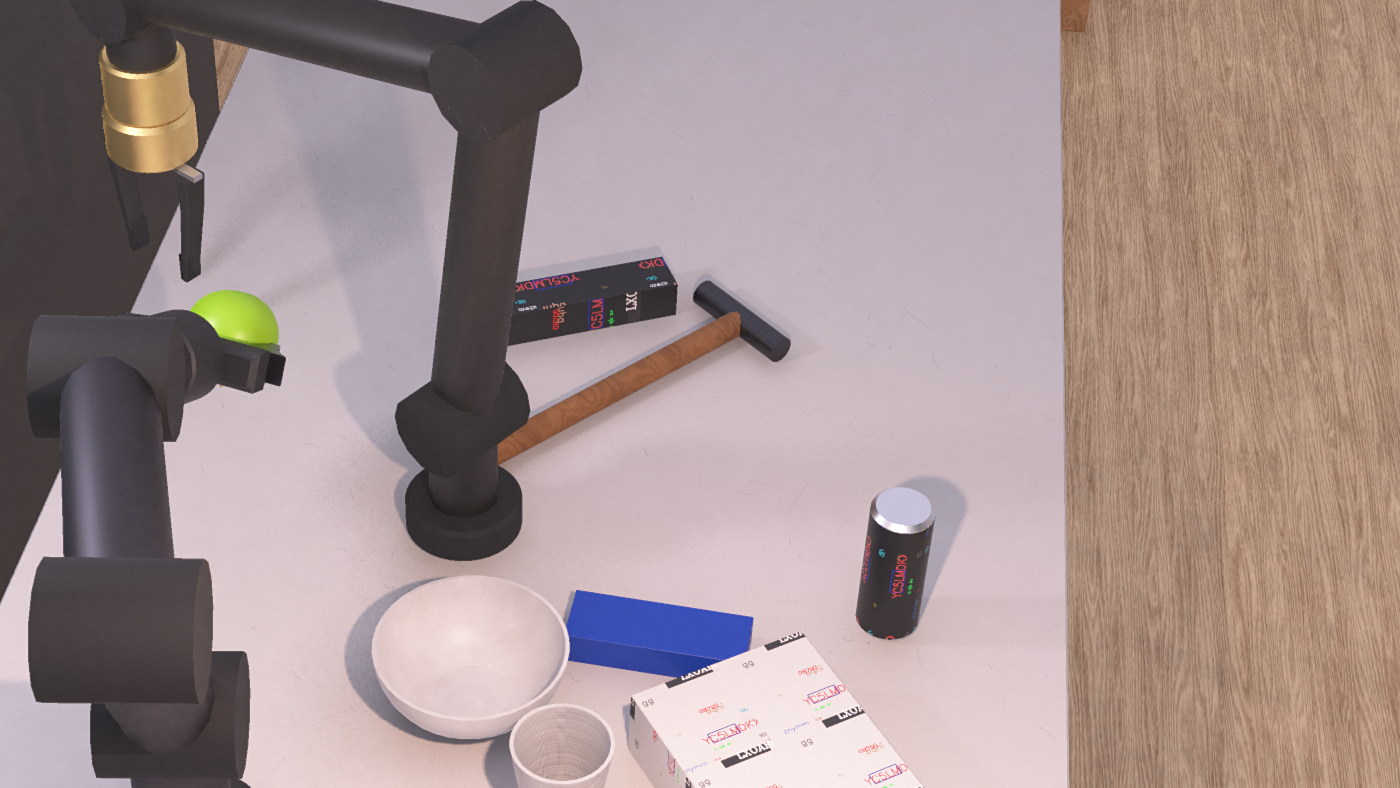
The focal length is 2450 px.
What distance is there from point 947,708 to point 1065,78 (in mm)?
2173

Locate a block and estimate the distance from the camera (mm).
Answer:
(652, 635), 2002 mm

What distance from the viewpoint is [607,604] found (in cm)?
202.5

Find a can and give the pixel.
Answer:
(895,563)

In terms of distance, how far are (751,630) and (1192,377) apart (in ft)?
5.165

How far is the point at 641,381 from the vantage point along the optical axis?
7.412 feet

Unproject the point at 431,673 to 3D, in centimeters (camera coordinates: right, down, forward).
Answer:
(-21.8, 22.7, 199.0)

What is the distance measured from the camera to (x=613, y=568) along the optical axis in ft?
6.888

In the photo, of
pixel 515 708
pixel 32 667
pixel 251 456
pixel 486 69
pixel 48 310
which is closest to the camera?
pixel 32 667

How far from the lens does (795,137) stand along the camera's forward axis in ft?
8.518

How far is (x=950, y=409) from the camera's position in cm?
228.0

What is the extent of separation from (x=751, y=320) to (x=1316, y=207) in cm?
171.1

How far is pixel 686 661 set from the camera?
1.994m

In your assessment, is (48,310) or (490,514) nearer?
(490,514)

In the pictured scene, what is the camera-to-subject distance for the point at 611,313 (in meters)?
2.331

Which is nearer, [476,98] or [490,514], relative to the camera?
[476,98]

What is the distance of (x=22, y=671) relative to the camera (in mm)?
1975

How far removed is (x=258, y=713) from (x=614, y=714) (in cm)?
28.4

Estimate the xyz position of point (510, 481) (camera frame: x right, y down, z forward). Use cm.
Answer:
(-16.4, 7.6, 212.3)
